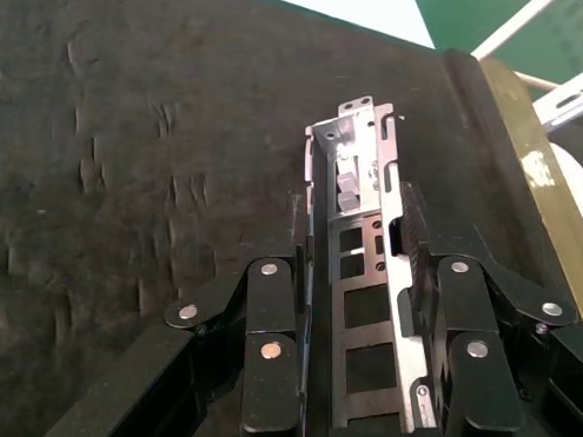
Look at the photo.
Determine whether pixel column 213, row 378 or pixel column 304, row 53 is closer to the camera. Answer in JSON. Answer: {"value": "pixel column 213, row 378"}
how much further is pixel column 562, row 180 than pixel column 77, row 193 from the cam
(in cm) Answer in JSON. Answer: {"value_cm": 11.4}
How much distance separates the camera from pixel column 399, row 143 in cm? Answer in JSON. Answer: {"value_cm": 22.8}
What's the range from the camera to pixel column 201, row 251 in cm? Answer in JSON. Answer: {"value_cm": 15.3}
